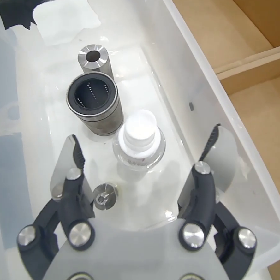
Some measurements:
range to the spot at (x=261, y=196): 10.8 cm
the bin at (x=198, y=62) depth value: 12.5 cm
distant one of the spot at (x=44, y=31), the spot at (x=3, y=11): the spot at (x=44, y=31)
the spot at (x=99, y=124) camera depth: 16.2 cm
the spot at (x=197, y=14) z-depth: 25.7 cm
